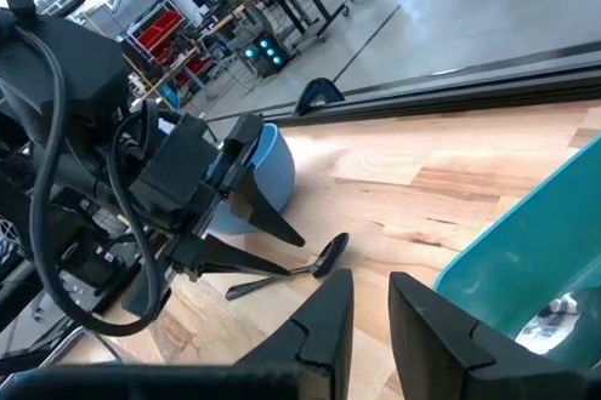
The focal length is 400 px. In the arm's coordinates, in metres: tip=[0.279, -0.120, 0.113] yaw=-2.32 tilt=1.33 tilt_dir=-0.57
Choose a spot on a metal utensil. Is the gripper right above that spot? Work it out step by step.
Metal utensil: pixel (319, 268)
Going straight down, the gripper lands: below the picture
Error right in the picture ~ -0.113 m
Error up in the picture ~ 0.167 m
Picture right, in the arm's axes = (cos(yaw), sin(yaw)) = (cos(-2.32), sin(-2.32)) = (-0.681, -0.732)
Picture up, in the arm's axes = (-sin(yaw), cos(yaw)) = (0.732, -0.681)
Move = error right * picture right + error up * picture up = -0.113 * (-0.681, -0.732) + 0.167 * (0.732, -0.681) = (0.199, -0.031) m
New position = tip + move = (0.279, -0.120) + (0.199, -0.031) = (0.478, -0.151) m
Distance to move = sqrt(0.199**2 + (-0.031)**2) = 0.201 m
Lined up (within 0.02 m)? 0.201 >= 0.02, so no
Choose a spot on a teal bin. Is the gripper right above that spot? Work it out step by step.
Teal bin: pixel (544, 255)
Going straight down, the gripper lands: below the picture
Error right in the picture ~ 0.043 m
Error up in the picture ~ 0.066 m
Picture right, in the arm's axes = (cos(yaw), sin(yaw)) = (cos(-2.32), sin(-2.32)) = (-0.681, -0.732)
Picture up, in the arm's axes = (-sin(yaw), cos(yaw)) = (0.732, -0.681)
Move = error right * picture right + error up * picture up = 0.043 * (-0.681, -0.732) + 0.066 * (0.732, -0.681) = (0.019, -0.076) m
New position = tip + move = (0.279, -0.120) + (0.019, -0.076) = (0.298, -0.196) m
Distance to move = sqrt(0.019**2 + (-0.076)**2) = 0.078 m
Lined up (within 0.02 m)? 0.078 >= 0.02, so no
